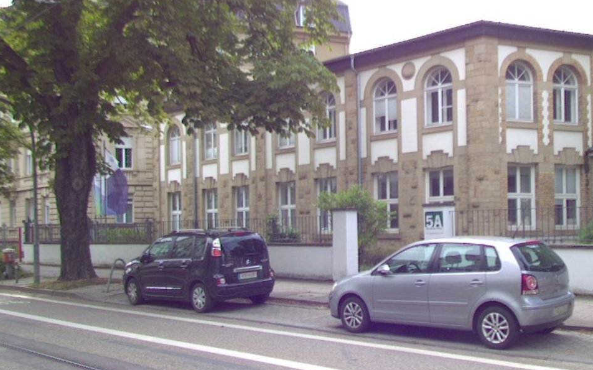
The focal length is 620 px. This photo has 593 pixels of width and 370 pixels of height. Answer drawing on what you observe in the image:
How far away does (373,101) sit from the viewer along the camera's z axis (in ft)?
78.4

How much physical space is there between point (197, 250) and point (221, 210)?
17521 mm

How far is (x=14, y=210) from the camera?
48.7 m

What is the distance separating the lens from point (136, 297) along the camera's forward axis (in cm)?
1415

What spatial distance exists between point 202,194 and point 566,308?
992 inches

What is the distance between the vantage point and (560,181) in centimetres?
2123

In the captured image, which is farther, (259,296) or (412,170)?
(412,170)

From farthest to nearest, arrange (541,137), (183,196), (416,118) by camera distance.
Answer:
(183,196) → (416,118) → (541,137)

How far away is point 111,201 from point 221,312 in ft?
56.4

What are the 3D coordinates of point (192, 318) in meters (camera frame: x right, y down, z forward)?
(-1.90, 2.42, 11.62)

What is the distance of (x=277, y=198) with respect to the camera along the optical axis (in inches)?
1090

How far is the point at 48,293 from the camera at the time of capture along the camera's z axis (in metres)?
17.5

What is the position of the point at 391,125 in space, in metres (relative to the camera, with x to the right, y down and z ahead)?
(3.65, -2.22, 23.60)

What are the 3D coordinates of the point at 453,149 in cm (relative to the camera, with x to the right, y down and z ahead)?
(539, -118, 2096)

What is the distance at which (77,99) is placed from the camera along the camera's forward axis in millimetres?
17163

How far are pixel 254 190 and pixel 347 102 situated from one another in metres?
6.53

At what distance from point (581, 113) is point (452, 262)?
15.5m

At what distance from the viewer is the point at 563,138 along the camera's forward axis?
832 inches

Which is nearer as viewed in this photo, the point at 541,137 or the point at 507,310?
the point at 507,310

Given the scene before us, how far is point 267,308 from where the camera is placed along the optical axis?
41.2 ft

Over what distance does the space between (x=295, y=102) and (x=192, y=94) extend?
2.63 metres

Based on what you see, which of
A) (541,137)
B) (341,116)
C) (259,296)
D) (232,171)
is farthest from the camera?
(232,171)
